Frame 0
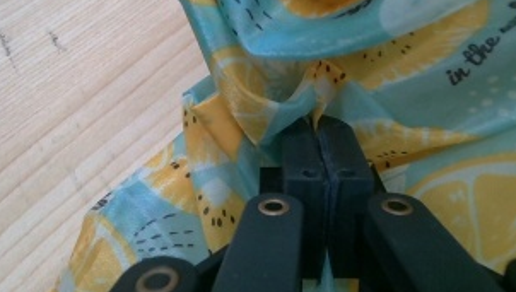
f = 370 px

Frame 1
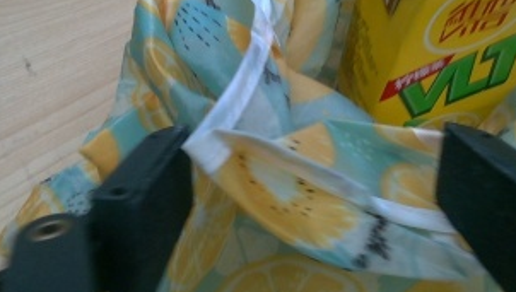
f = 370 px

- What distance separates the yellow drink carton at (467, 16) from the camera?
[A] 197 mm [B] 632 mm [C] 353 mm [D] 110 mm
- [D]
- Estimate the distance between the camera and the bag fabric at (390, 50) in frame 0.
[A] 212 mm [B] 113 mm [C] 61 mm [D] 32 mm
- [B]
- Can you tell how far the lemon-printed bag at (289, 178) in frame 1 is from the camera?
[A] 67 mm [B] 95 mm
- [B]
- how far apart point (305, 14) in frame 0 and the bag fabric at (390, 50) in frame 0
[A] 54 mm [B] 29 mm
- [B]
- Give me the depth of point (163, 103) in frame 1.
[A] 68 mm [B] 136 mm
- [B]
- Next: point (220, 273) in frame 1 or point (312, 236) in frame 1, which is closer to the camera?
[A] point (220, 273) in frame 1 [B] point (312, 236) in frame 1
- [B]
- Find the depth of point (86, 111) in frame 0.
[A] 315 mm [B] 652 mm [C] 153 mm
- [C]
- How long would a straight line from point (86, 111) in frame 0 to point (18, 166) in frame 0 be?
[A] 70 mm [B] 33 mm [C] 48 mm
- [B]
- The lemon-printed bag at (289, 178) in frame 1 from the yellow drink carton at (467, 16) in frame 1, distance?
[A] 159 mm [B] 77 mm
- [B]
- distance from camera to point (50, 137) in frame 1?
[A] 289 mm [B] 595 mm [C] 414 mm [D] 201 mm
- [D]
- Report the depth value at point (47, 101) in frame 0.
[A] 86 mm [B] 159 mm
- [B]
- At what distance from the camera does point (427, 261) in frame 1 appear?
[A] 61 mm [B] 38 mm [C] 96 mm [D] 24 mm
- [C]
